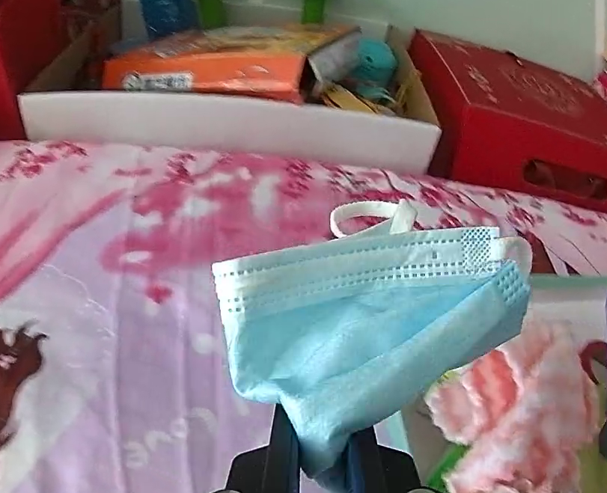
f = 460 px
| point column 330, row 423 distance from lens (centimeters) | 9.6 |
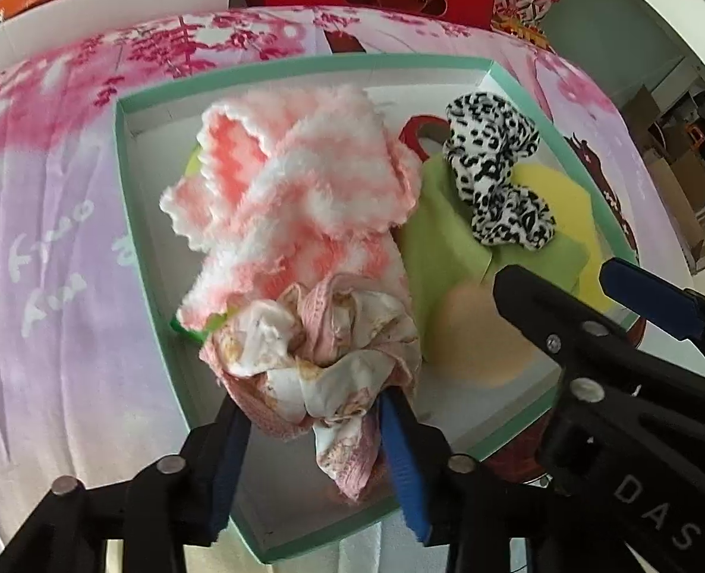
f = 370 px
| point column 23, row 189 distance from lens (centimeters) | 14.6 |
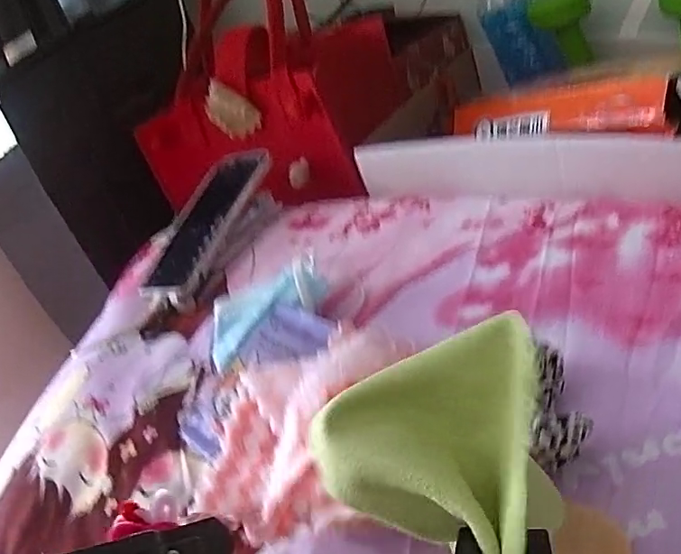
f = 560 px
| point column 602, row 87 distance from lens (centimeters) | 38.3 |
